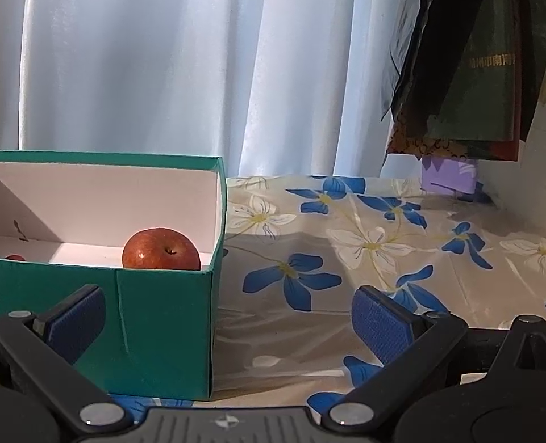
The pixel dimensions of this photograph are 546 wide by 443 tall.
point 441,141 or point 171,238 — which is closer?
point 171,238

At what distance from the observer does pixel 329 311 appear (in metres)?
0.381

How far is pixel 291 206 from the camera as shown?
56.5 cm

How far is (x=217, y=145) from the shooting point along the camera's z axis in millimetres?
640

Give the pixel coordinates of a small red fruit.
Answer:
(15, 257)

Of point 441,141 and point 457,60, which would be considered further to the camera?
point 441,141

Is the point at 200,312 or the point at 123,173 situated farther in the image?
the point at 123,173

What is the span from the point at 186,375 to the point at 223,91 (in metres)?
0.447

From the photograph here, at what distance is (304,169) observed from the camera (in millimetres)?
677

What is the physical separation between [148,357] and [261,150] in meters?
0.452

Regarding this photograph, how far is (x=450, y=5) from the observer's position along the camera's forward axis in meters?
0.358

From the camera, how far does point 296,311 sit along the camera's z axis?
37.8cm

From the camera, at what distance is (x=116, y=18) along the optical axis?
0.504 meters

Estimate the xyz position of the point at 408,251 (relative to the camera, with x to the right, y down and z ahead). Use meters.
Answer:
(0.164, 0.038, 0.493)

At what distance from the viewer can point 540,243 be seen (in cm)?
52.0

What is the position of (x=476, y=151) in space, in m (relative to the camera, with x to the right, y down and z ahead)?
(0.236, -0.076, 0.445)

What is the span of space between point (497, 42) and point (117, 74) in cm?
48.7

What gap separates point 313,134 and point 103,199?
1.160ft
